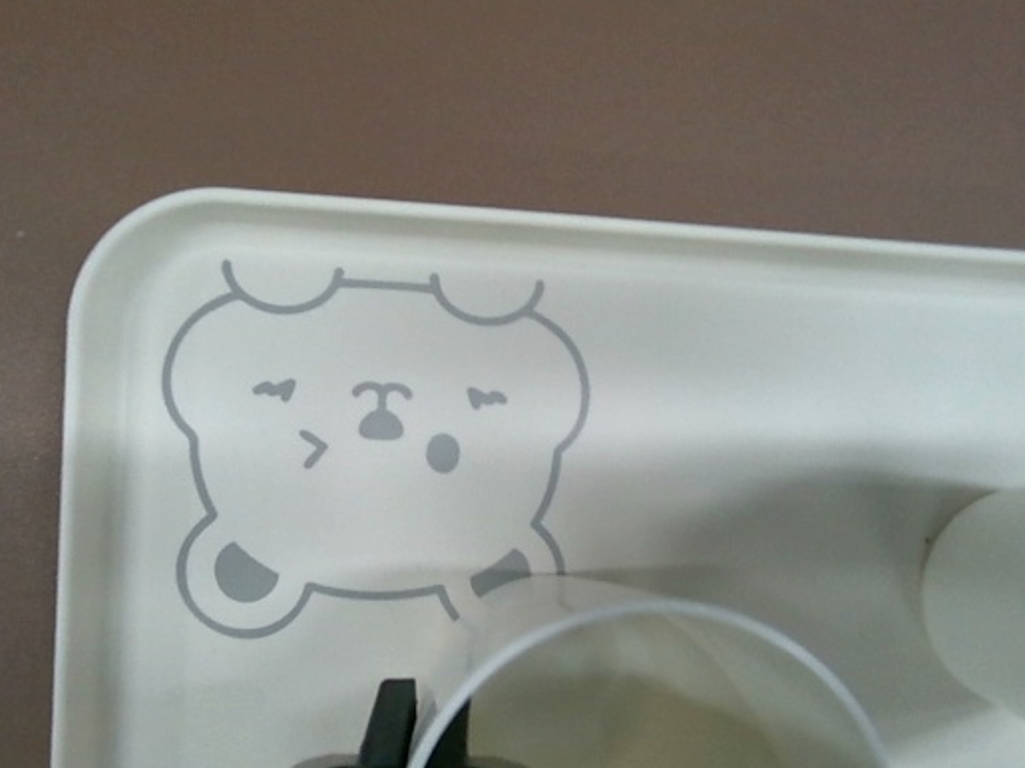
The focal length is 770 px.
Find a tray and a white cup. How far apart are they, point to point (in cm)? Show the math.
Tray: pixel (351, 414), depth ≈ 18.5 cm
White cup: pixel (691, 707), depth ≈ 18.6 cm
Difference in the image plane ≈ 10.8 cm
Depth difference = 18.6 - 18.5 = 0.1 cm
Distance = sqrt(difference in the image plane^2 + depth difference^2) = sqrt(10.8^2 + 0.1^2) = 10.8 cm
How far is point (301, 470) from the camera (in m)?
0.184
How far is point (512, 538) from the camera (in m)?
0.190
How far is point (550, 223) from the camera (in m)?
0.185
